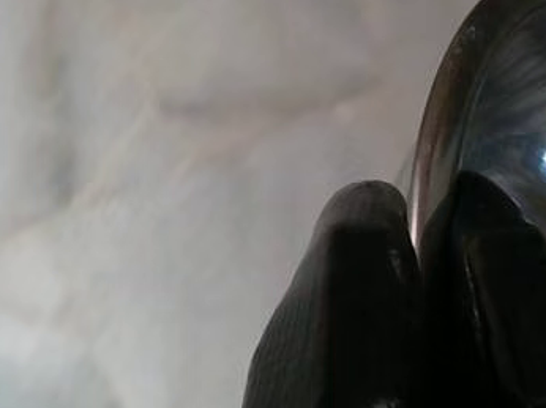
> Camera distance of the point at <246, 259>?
687 mm.
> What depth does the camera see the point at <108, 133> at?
710 mm.
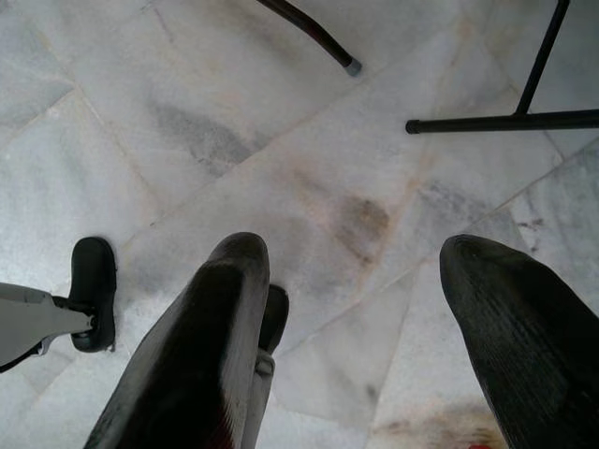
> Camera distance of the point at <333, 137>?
658 mm.
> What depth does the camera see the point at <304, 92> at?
657 mm.
